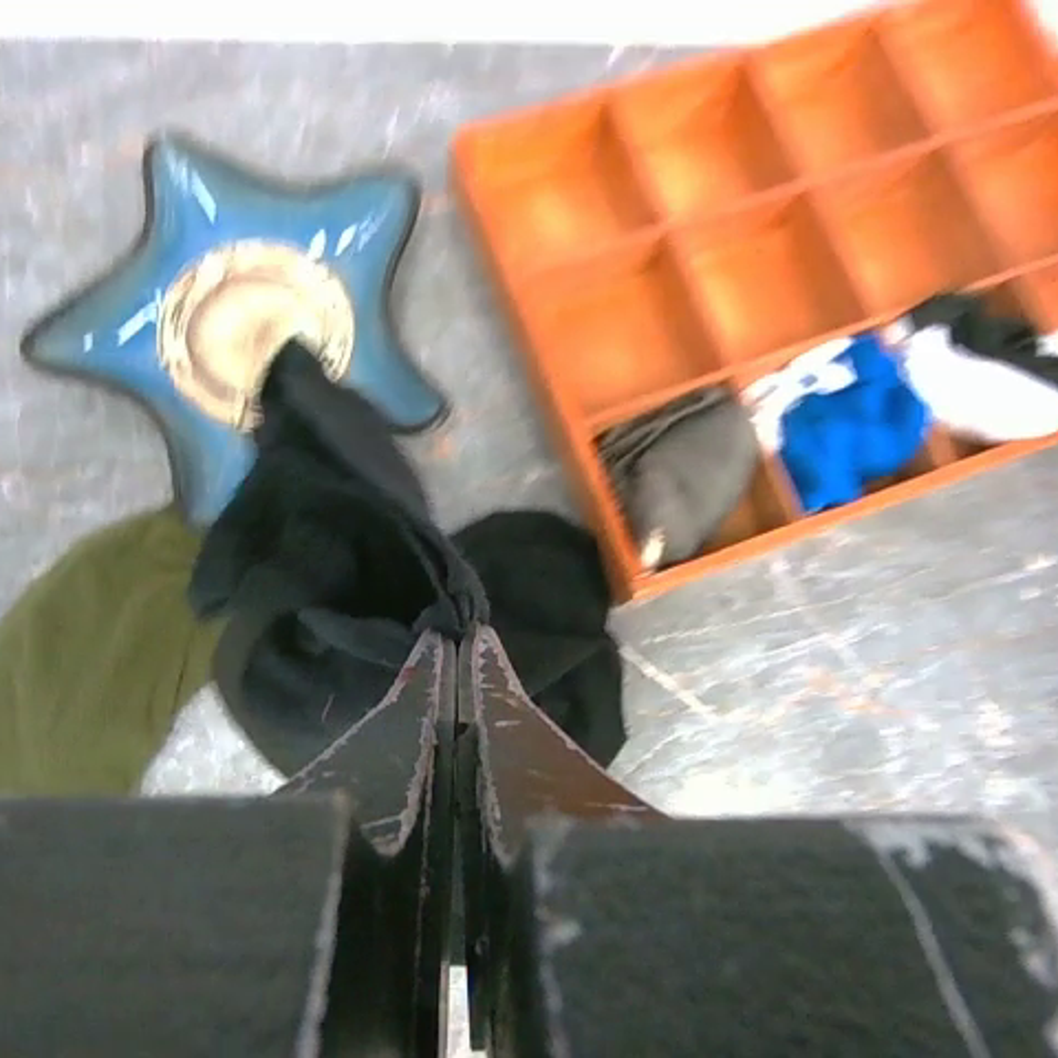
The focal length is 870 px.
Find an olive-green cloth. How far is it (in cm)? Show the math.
Position in the image: (71, 693)
Endpoints: (9, 613), (164, 740)
Span in pixels = sqrt((164 - 9)**2 + (740 - 613)**2) = 200 px
Actual span ~ 9.7 cm
Distance = focal length * actual span / span in pixels = 870 * 9.7 / 200 = 42.2 cm
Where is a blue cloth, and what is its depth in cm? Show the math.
Position in the image: (856, 435)
Endpoints: (785, 467), (907, 384)
Span in pixels = sqrt((907 - 785)**2 + (467 - 384)**2) = 148 px
Actual span ~ 7.5 cm
Distance = focal length * actual span / span in pixels = 870 * 7.5 / 148 = 44.1 cm
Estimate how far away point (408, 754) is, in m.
0.089
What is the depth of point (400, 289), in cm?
48.8
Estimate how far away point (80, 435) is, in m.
0.462
